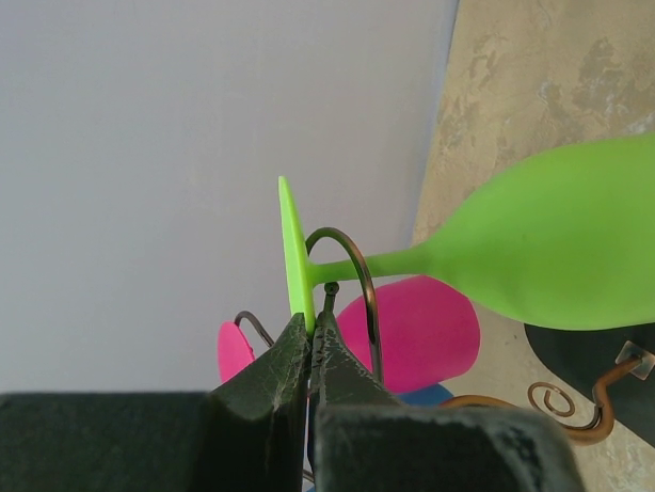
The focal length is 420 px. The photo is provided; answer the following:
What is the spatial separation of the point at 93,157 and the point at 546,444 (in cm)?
43.2

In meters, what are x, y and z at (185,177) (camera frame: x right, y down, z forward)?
(-0.146, -0.070, 0.430)

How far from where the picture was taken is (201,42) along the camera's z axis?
0.395m

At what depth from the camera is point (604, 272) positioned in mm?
141

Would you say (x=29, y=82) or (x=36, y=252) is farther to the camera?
(x=36, y=252)

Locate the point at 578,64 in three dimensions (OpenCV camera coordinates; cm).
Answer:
(23.8, -17.2, 38.5)

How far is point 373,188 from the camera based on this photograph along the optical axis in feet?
1.812

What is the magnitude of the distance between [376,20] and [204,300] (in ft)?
1.237

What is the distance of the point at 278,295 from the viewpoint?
21.08 inches

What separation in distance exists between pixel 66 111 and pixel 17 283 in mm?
165

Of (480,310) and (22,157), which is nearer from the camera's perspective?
(22,157)

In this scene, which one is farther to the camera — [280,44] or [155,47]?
[280,44]

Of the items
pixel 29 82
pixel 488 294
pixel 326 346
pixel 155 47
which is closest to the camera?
pixel 326 346

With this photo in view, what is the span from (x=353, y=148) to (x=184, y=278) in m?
0.253

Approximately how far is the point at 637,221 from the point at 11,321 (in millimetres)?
487

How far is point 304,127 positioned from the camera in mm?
476

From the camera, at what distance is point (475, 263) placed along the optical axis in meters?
0.151

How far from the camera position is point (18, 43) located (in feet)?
1.094

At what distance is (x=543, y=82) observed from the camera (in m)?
0.416

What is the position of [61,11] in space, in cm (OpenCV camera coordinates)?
(-21.4, -18.8, 33.9)

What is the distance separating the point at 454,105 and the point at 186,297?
0.398 meters

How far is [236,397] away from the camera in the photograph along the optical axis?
75 mm

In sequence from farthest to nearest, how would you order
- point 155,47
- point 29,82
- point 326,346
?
point 155,47 → point 29,82 → point 326,346
